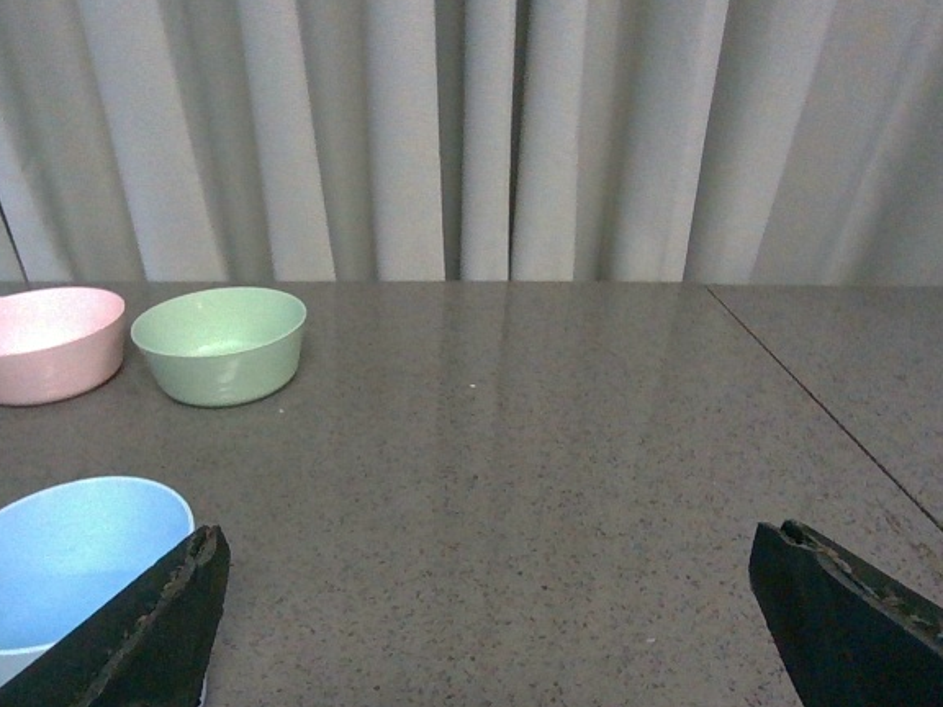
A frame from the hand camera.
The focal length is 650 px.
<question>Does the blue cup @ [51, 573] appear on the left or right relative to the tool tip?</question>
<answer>It's left for the blue cup @ [51, 573].</answer>
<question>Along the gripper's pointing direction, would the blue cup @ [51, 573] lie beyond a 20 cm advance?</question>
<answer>no</answer>
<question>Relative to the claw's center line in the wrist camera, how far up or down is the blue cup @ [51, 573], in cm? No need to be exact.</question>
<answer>Moving 11 cm down aligns it.</answer>
